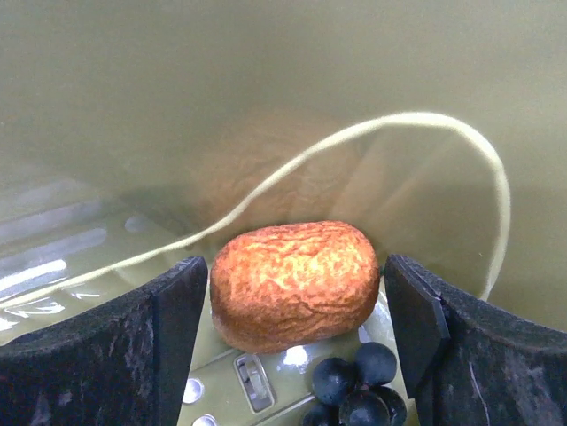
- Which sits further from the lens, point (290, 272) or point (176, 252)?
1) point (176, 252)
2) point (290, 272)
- 1
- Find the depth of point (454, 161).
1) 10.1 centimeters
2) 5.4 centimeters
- 1
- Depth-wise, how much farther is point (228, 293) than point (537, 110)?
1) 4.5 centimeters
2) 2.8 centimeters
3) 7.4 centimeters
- 1
